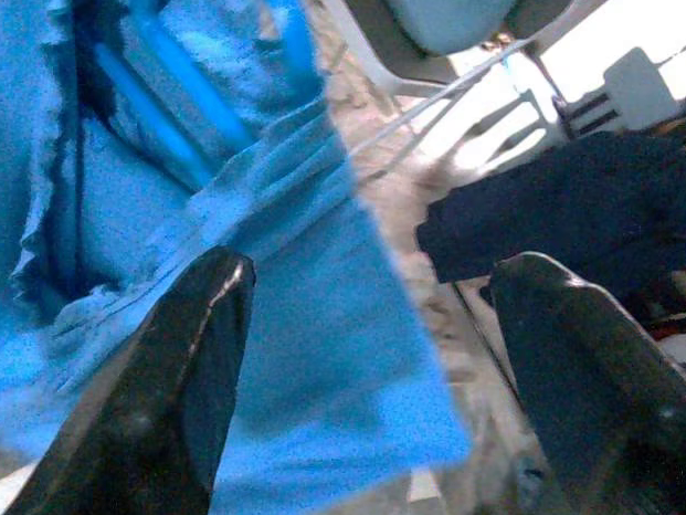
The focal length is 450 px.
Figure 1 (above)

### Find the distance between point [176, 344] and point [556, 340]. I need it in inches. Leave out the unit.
2.4

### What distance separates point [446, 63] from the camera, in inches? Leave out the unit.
39.0

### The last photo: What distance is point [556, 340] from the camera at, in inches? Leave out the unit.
2.9

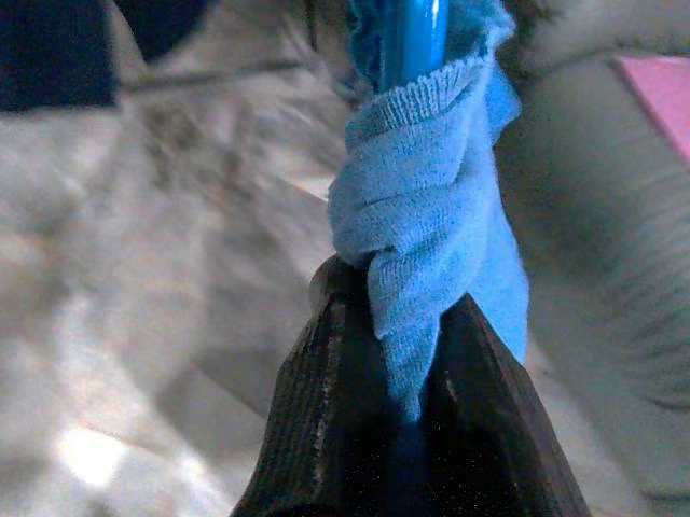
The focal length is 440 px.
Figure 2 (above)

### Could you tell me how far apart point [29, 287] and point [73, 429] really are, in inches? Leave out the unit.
11.4

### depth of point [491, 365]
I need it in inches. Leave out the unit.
2.4

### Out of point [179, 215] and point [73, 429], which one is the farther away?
point [179, 215]

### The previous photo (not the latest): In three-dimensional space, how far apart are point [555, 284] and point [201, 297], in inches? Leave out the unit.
2.5

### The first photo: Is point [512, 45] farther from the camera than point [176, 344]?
yes

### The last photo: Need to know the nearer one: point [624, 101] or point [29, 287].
point [624, 101]

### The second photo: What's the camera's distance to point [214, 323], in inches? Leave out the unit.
31.5

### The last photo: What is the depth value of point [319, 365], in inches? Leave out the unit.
2.4

